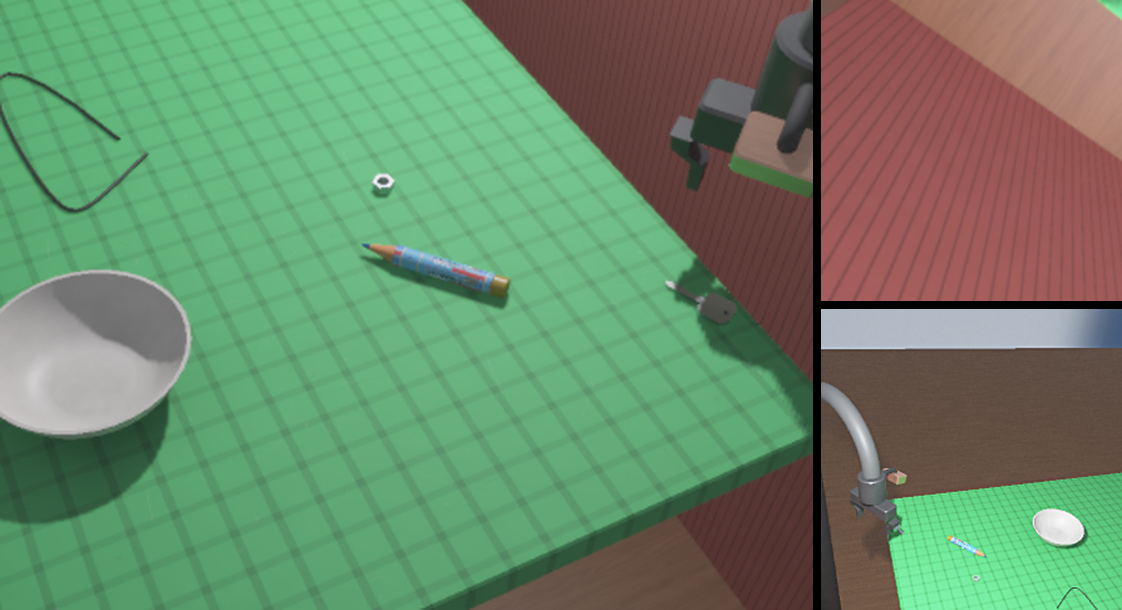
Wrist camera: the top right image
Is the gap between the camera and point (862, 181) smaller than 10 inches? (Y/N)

N.

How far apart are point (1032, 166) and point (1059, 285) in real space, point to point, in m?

0.225 meters.

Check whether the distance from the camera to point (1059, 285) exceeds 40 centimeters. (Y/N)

Y.

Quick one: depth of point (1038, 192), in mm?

834 millimeters.

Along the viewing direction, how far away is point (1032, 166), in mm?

883 millimeters.

